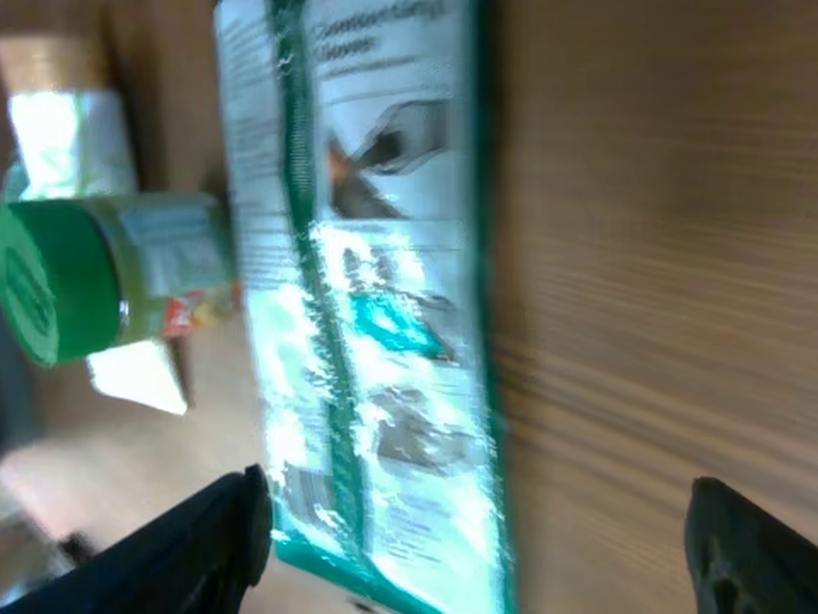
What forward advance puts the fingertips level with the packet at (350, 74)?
12.4 cm or so.

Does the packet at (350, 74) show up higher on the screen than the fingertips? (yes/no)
Yes.

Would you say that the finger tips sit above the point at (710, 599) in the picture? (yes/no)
Yes.

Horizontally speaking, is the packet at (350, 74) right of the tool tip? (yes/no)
No

